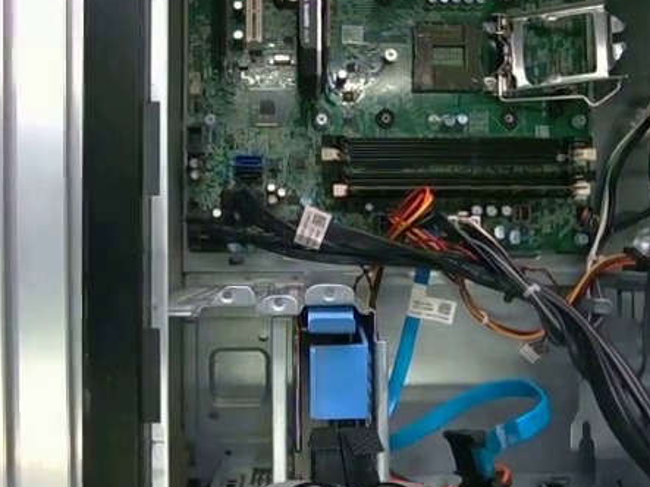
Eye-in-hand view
Roughly how far is the spot at pixel [143, 229] from the grey cage at [226, 379] in the actual scene? [millimetres]
191mm.
The grey cage at [226, 379] is how far from the camera? [millimetres]
360mm.
Depth to the spot at pixel [28, 336], please. [millimetres]
358mm.
which one is more distant the spot at pixel [143, 229] or the spot at pixel [270, 53]
The spot at pixel [270, 53].
Distance between the spot at pixel [28, 336] and the spot at pixel [395, 143] please
[millimetres]
257mm.
What's the camera depth reading for the spot at pixel [301, 267]? [millimetres]
360mm.
Tell me how far into the scene the spot at pixel [484, 470] sits, measured from the camera. [millimetres]
180mm.
Which is closer: the spot at pixel [138, 442], the spot at pixel [395, 143]?
The spot at pixel [138, 442].
